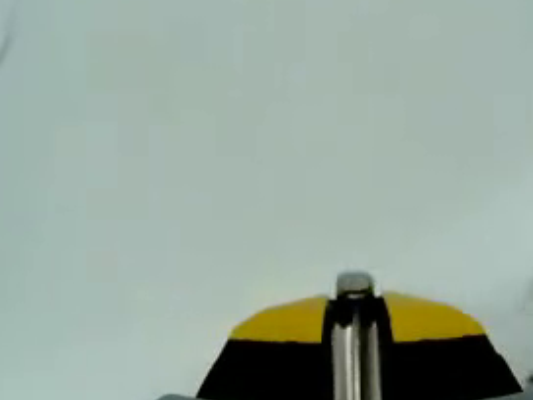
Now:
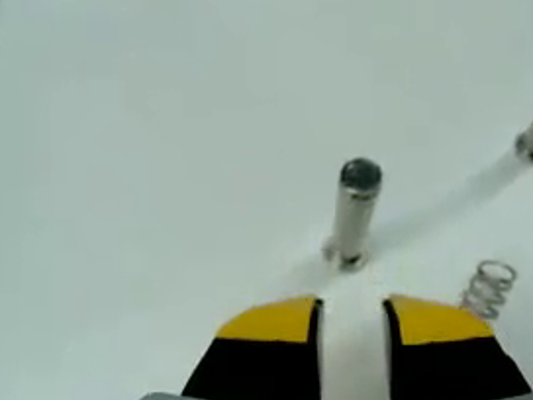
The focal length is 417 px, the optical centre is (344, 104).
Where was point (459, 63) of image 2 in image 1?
[517, 148]
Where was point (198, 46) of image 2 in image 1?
[244, 106]
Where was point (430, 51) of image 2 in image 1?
[488, 133]
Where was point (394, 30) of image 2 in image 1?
[453, 104]
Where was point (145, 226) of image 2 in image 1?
[193, 321]
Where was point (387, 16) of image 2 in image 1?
[445, 87]
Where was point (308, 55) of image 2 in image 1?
[365, 130]
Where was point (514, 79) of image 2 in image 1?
out of view
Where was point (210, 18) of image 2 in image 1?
[256, 72]
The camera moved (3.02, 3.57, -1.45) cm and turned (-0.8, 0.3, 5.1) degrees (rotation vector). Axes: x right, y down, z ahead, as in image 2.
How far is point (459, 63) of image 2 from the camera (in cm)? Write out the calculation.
Match in image 1: (517, 148)
Lens distortion: too large to triangulate
Estimated depth ≈ 23.0 cm
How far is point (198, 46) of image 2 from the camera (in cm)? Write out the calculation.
Match in image 1: (244, 106)
Lens distortion: too large to triangulate
Estimated depth ≈ 22.5 cm
